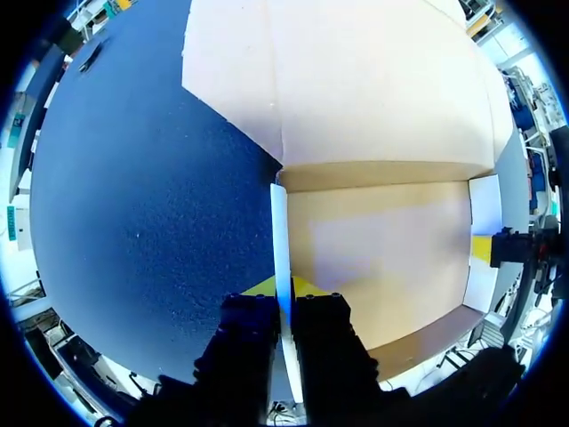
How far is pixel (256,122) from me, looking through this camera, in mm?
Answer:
Close to 110mm.
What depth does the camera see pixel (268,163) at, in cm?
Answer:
Depth: 11.0cm.
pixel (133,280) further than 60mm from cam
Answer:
Yes.
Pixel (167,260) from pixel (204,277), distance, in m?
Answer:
0.029m or so.
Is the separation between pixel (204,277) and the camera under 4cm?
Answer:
No.
